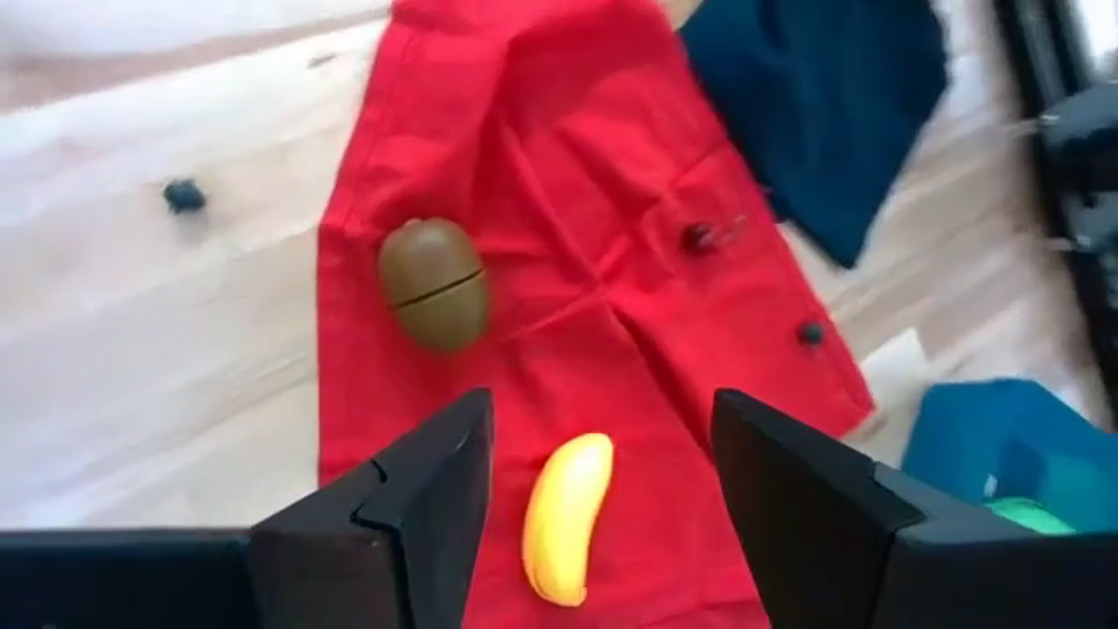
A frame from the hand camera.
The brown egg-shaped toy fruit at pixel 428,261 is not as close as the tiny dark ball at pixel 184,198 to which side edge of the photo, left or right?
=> left
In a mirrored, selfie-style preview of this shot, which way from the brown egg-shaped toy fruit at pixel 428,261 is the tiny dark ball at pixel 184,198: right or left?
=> right
